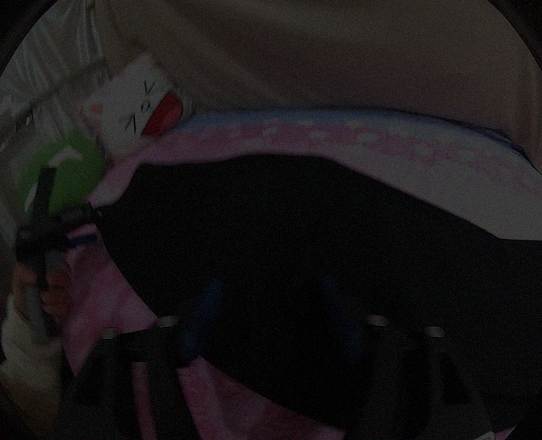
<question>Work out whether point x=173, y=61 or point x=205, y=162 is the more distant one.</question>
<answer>point x=173, y=61</answer>
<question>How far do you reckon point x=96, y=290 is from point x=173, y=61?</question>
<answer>~68.2 cm</answer>
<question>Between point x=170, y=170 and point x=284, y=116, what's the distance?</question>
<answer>~30.7 cm</answer>
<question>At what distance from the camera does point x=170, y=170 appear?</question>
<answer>~32.1 cm</answer>
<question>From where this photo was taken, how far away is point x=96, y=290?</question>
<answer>~19.8 cm</answer>
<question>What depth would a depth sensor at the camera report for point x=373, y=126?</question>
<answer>~35.3 cm</answer>
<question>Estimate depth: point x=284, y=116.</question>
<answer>~46.8 cm</answer>
